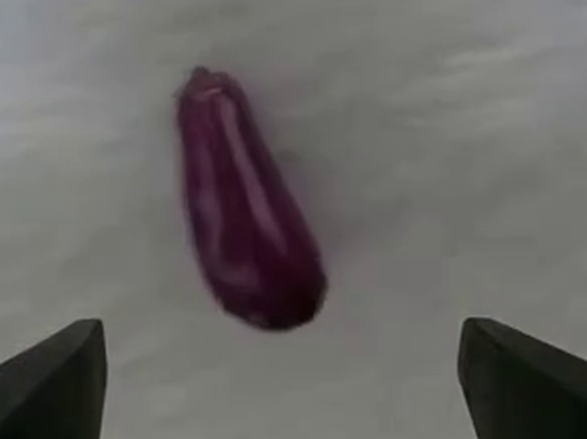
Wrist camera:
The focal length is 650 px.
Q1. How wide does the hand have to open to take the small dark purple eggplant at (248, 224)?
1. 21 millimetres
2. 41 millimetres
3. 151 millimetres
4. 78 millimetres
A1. 1. 21 millimetres

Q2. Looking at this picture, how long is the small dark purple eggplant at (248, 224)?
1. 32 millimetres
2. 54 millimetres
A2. 2. 54 millimetres

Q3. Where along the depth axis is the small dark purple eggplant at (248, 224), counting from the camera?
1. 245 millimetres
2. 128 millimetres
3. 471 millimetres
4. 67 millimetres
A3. 2. 128 millimetres

